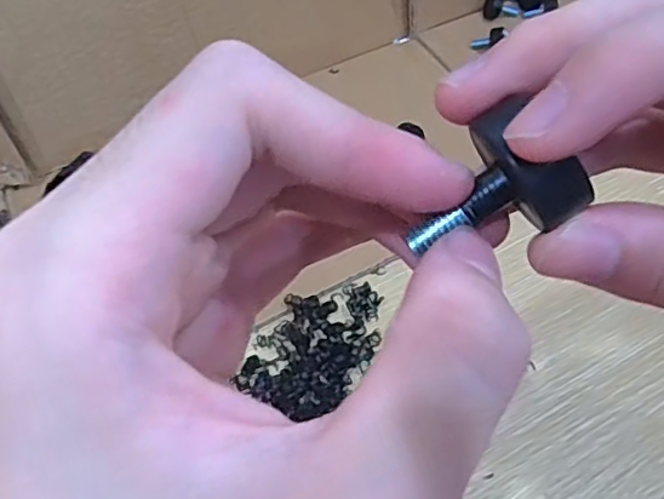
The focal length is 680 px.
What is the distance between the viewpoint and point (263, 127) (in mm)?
103

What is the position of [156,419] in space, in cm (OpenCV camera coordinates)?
(-2.2, 2.2, 9.4)

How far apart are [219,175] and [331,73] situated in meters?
0.566

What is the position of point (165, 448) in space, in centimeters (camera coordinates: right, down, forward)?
(-2.1, 2.6, 9.5)

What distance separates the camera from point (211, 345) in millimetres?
138

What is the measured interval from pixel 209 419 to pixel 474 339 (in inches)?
1.50

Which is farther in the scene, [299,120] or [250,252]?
[250,252]

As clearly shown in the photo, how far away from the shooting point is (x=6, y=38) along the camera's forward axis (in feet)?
1.648

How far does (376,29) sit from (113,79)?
24.2cm

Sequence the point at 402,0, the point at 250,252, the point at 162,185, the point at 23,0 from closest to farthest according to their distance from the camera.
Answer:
the point at 162,185 < the point at 250,252 < the point at 23,0 < the point at 402,0

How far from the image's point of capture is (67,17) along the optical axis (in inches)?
20.16

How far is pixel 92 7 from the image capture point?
0.516m

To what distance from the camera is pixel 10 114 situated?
0.542m

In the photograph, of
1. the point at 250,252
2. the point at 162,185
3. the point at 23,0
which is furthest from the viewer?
the point at 23,0

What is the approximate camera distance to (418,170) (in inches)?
4.39

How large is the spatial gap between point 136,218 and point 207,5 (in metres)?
0.507

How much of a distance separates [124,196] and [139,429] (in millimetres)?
30

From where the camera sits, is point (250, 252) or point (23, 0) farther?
point (23, 0)

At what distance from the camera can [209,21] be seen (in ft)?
1.840

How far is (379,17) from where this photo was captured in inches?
24.92

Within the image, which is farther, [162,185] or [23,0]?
[23,0]

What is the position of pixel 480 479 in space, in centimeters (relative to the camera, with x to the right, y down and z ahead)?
(8.6, 13.0, 39.6)

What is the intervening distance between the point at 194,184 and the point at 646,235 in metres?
0.082
